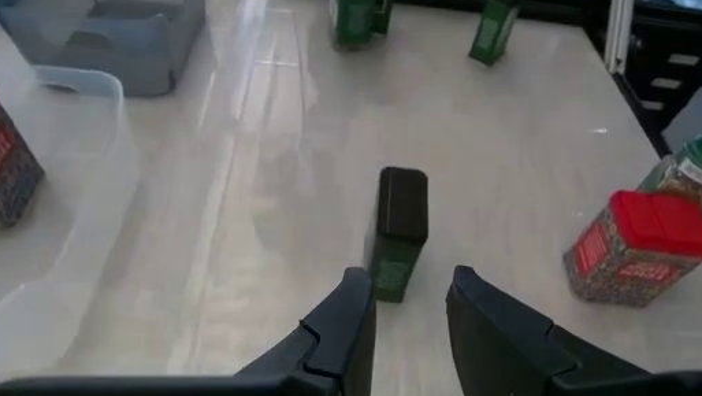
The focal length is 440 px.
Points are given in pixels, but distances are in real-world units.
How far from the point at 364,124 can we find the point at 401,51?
0.494 ft

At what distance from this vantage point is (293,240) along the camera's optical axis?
1.164 feet

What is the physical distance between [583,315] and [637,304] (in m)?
0.046

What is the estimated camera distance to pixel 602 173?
0.442m

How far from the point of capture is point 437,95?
49.9cm

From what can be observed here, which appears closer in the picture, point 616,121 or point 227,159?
point 227,159

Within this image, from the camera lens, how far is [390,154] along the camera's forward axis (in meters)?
0.430

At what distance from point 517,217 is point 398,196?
16.5 centimetres

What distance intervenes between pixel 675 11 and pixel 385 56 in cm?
48.8

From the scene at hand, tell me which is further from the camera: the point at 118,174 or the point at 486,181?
the point at 486,181

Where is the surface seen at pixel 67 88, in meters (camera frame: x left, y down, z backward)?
(0.271, -0.105, -0.436)

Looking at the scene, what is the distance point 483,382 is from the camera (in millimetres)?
77

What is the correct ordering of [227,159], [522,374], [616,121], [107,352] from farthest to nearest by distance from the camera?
[616,121]
[227,159]
[107,352]
[522,374]

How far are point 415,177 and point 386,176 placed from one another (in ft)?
0.062

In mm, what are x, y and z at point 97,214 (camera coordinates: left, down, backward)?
(181, 12, -321)

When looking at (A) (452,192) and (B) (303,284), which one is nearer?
(B) (303,284)

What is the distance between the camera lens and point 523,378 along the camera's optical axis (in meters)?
0.061

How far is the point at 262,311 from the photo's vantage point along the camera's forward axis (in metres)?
0.313

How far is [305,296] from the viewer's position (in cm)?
32.4

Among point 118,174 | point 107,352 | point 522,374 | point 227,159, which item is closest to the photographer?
point 522,374

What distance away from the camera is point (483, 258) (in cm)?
36.1

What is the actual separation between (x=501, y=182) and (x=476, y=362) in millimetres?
362

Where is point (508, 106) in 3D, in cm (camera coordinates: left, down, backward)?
(-17.8, -10.4, -49.9)
